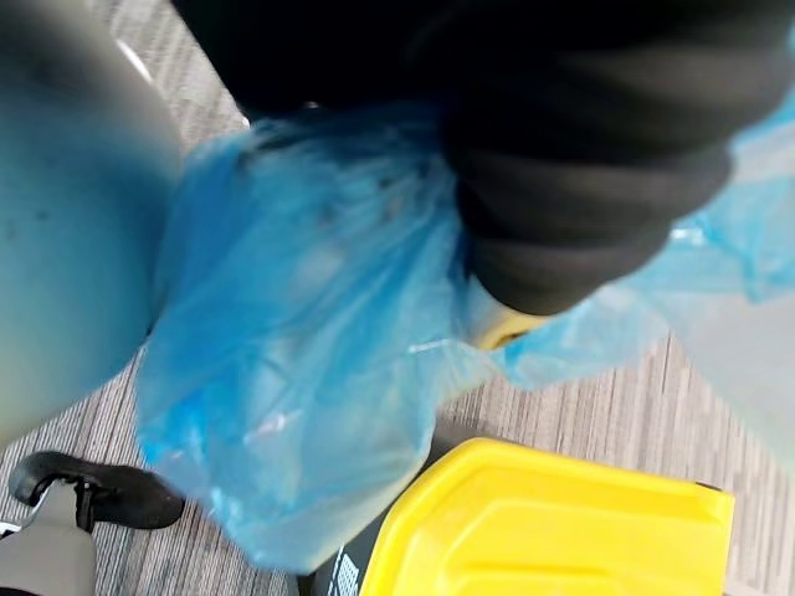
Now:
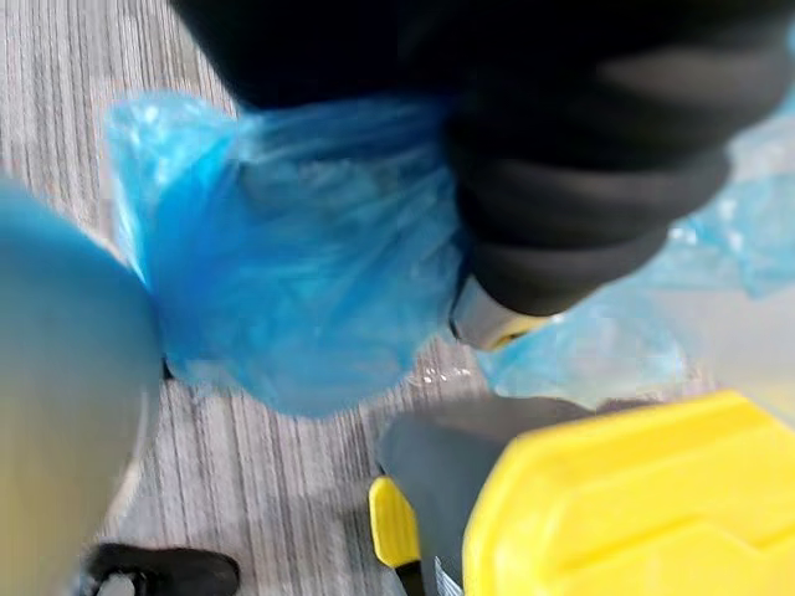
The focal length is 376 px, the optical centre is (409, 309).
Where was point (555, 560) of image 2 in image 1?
[466, 556]
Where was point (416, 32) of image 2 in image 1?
on the gripper
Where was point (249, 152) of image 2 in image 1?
moved
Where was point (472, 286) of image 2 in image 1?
on the gripper
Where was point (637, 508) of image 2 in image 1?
[553, 543]
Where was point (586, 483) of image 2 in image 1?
[517, 500]
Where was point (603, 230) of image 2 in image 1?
on the gripper
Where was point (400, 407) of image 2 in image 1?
hidden
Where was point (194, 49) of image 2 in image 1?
hidden
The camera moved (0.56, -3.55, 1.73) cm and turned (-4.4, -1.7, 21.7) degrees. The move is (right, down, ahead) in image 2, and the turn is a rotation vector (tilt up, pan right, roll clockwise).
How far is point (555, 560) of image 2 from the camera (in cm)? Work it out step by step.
Match in image 1: (466, 556)
Lens distortion: small
With the camera's turn undone = (466, 556) rotated by (4.4, 1.7, -21.7) degrees = (554, 480)
Parallax in y = 480 - 560 = -80 px
Pixels from centre = 480 - 309 = 171 px
Depth = (focal length * move down - pixels from centre * move ahead) / parallax = (376 * (-3.55) - 171 * 1.73) / (-80) = (-1334.8 - 295.83) / (-80) = -1630.63 / (-80) = 20.4 cm
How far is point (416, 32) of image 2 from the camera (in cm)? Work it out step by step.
Match in image 1: it moves with the camera, so can't triangulate
Depth by eye ≈ 5.5 cm
